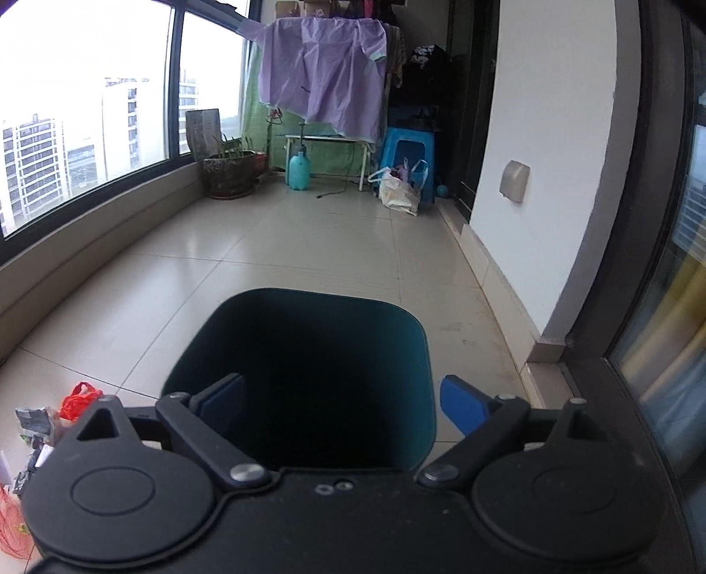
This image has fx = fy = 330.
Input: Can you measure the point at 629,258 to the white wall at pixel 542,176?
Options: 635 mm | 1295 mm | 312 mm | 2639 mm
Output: 312 mm
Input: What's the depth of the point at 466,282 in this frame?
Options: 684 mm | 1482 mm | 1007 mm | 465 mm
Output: 1007 mm
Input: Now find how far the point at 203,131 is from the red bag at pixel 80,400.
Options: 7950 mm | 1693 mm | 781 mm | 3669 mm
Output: 1693 mm
